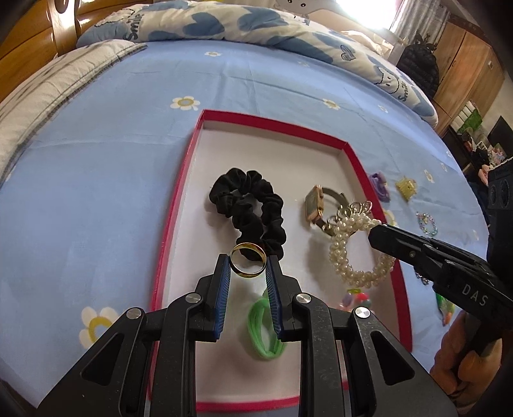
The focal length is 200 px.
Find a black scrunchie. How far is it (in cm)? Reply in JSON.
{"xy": [237, 207], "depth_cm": 15.2}
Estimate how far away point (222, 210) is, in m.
0.163
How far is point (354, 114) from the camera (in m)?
0.385
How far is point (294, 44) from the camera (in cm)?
55.1
